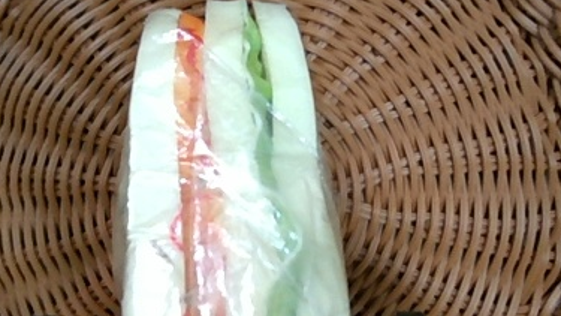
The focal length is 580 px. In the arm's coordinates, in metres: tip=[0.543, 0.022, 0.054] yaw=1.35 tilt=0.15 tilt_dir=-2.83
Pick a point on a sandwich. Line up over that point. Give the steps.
Sandwich: at (232, 250)
Spot straight below the gripper: (223, 296)
Gap right in the image: about 0.007 m
Gap up in the image: about 0.021 m
Image right, in the arm's axes = (cos(yaw), sin(yaw)) = (cos(1.35), sin(1.35)) = (0.219, 0.976)
Image up, in the arm's axes = (-sin(yaw), cos(yaw)) = (-0.976, 0.219)
Move = gap right * image right + gap up * image up = 0.007 * (0.219, 0.976) + 0.021 * (-0.976, 0.219) = (-0.019, 0.011) m
Goal = tip + move = (0.543, 0.022) + (-0.019, 0.011) = (0.524, 0.033) m
Distance to move = sqrt((-0.019)^2 + 0.011^2) = 0.022 m
Lined up already (within 0.02 m)? 0.022 >= 0.02, so no
